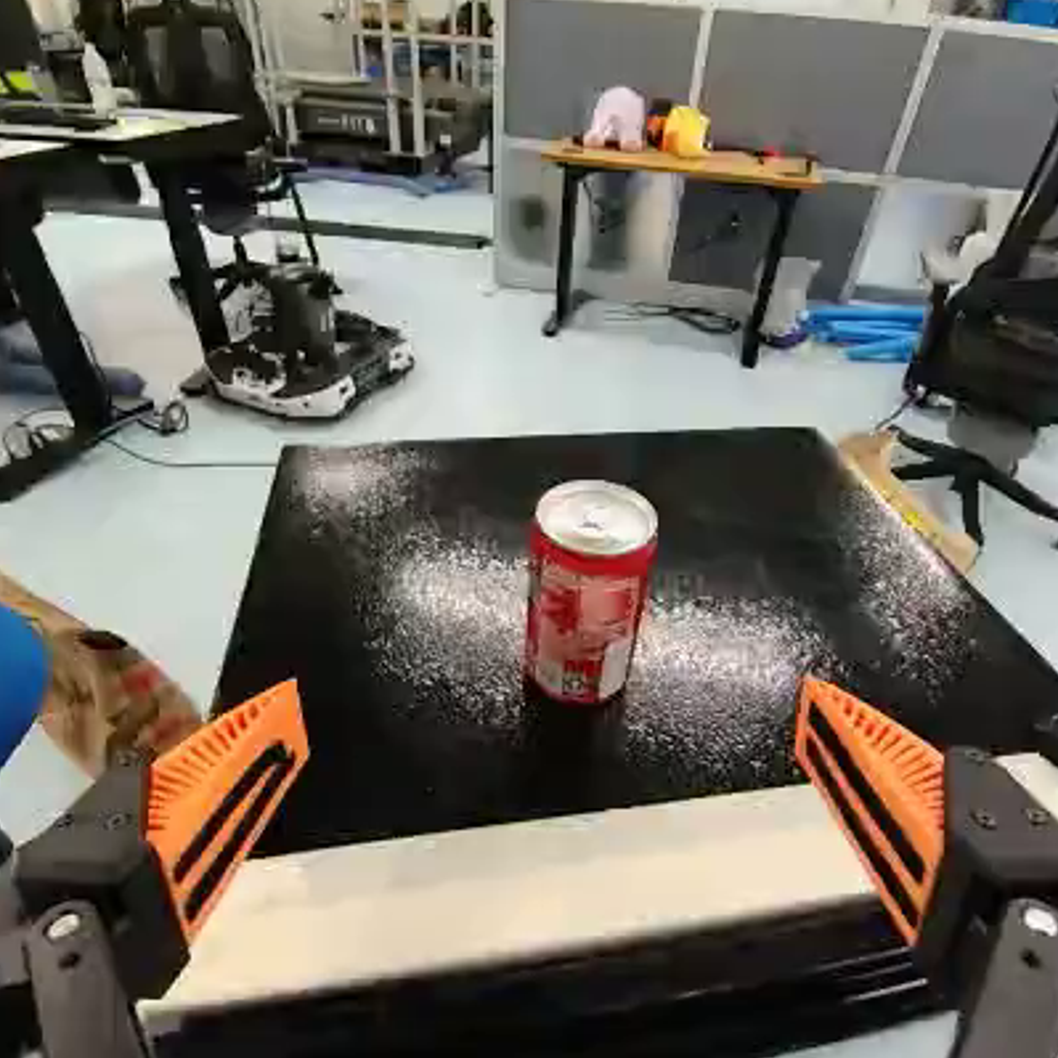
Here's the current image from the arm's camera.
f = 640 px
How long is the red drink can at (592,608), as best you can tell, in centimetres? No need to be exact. I'd guess 12 centimetres.
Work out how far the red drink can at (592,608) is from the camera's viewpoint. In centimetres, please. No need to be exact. It's about 29 centimetres away.
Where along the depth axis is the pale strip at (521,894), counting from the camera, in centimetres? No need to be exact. I'd estimate 26 centimetres.
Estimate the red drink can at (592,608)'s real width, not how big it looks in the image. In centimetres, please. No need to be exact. About 5 centimetres, judging by the image.
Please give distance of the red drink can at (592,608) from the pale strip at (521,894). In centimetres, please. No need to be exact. I'd say 12 centimetres.
